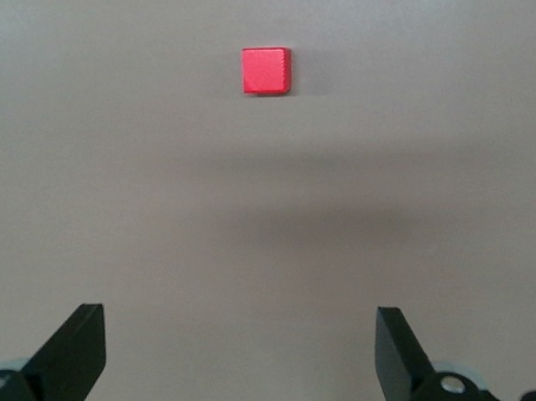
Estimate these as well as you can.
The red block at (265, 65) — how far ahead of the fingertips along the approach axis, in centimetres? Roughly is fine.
Roughly 35 centimetres.
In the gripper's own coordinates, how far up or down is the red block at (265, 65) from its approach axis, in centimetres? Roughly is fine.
12 centimetres up.
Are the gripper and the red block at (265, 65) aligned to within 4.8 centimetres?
No.
